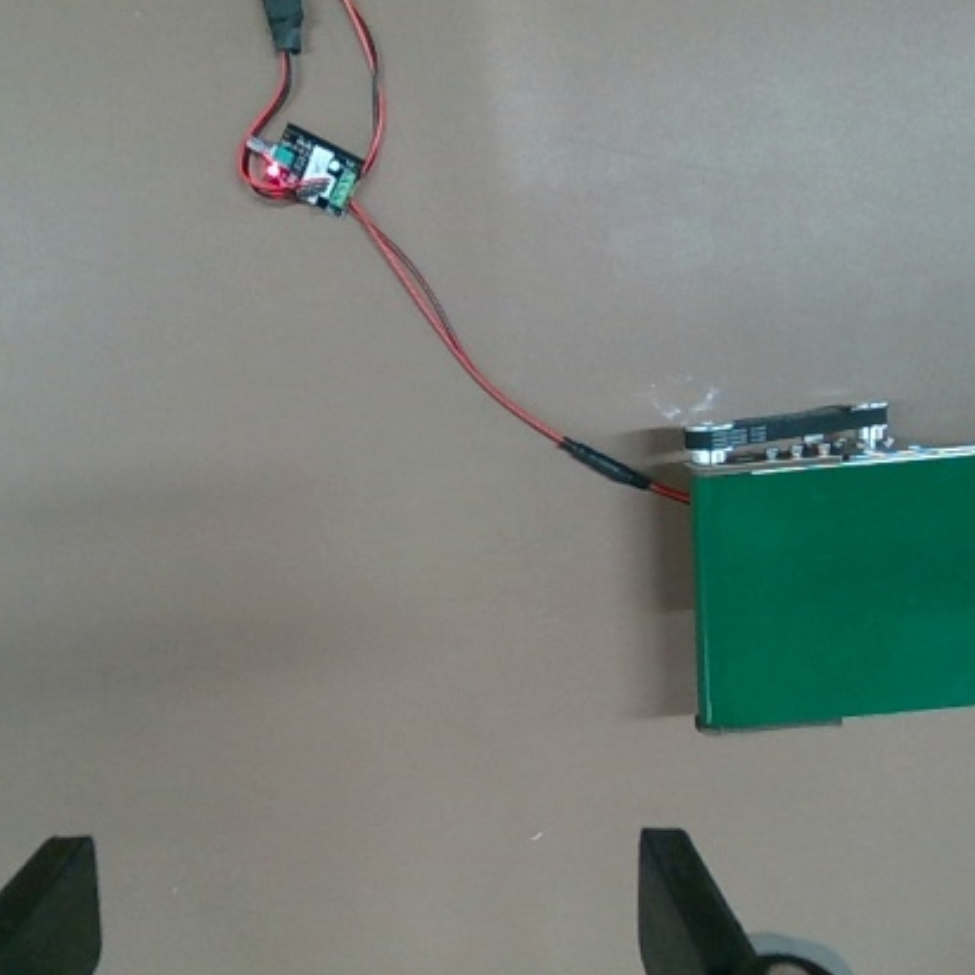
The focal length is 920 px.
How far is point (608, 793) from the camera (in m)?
0.613
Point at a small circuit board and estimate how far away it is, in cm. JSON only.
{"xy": [326, 174], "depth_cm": 52.4}
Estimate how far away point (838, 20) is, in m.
0.514
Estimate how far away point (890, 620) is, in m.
0.511
